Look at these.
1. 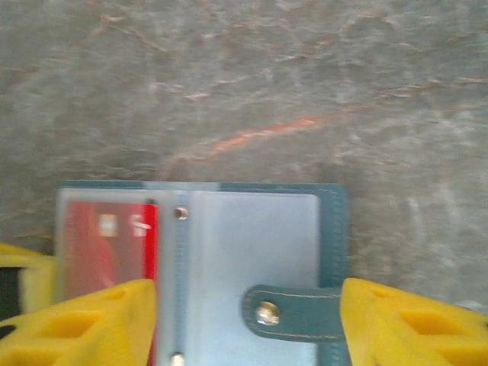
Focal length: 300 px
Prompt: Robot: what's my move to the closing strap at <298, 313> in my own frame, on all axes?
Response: right 20 mm, down 24 mm, forward 12 mm

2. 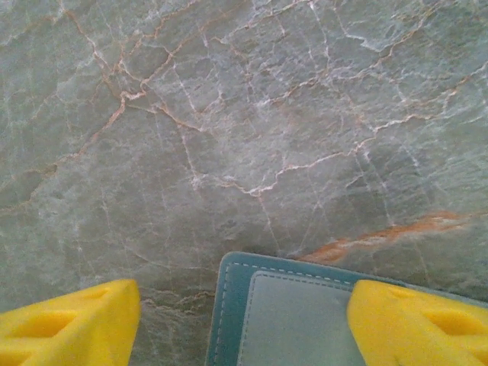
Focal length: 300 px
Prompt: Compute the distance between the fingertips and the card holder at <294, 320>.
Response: 20 mm

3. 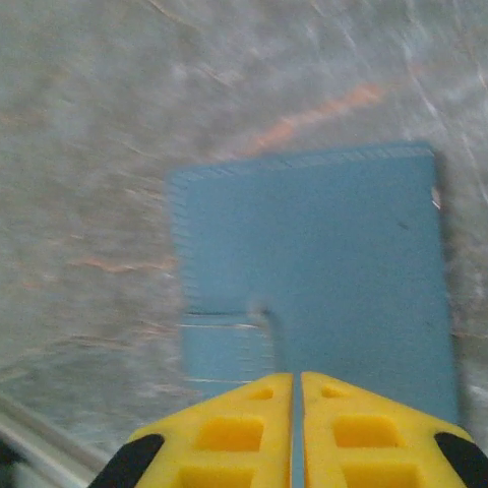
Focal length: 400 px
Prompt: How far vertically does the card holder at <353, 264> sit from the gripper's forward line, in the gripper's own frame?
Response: up 8 mm

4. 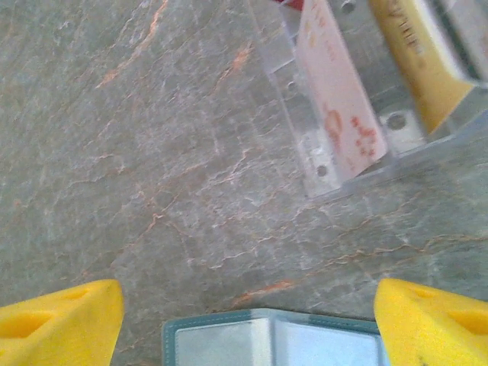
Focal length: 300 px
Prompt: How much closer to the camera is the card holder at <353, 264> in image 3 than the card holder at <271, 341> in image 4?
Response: 70 mm

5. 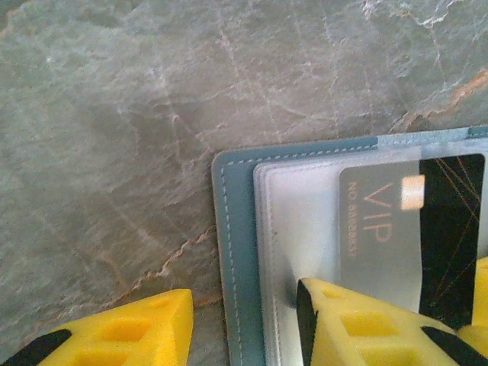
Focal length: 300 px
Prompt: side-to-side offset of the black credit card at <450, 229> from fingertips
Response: right 73 mm

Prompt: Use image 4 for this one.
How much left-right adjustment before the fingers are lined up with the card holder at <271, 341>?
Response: right 16 mm

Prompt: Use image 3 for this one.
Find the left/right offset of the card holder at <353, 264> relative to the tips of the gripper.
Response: right 18 mm

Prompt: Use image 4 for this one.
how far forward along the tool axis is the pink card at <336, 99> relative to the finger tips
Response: 74 mm

